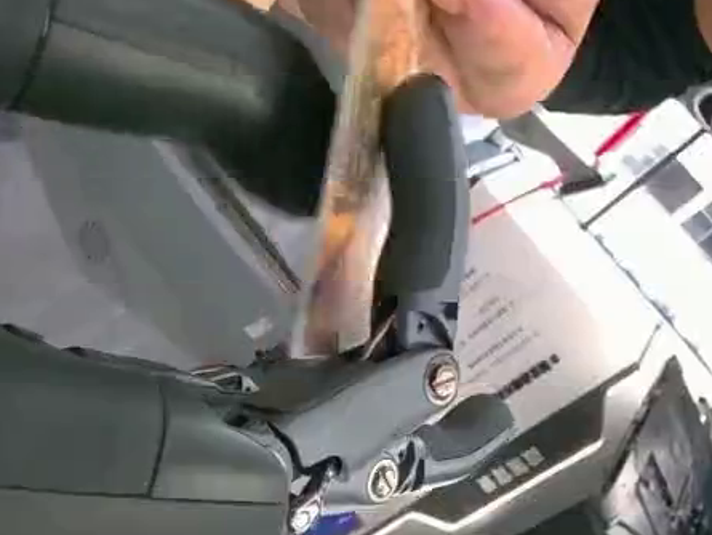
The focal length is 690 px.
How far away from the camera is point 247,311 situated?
1.37 meters

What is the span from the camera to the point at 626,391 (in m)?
4.74

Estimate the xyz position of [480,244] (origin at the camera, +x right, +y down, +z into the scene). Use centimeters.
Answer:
(90.9, -17.3, 502.3)

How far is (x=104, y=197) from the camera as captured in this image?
1.35 m

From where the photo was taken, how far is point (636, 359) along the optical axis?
185.88 inches

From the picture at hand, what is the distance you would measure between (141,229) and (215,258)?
6.05 inches

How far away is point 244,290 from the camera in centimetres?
139.7

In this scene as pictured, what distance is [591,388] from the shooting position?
189.46 inches

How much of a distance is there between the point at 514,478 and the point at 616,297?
4.853ft

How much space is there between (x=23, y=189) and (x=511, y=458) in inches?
156.24

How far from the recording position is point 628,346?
4.76 m

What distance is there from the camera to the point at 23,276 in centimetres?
233.9

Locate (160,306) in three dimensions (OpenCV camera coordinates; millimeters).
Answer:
(-376, 74, 1349)
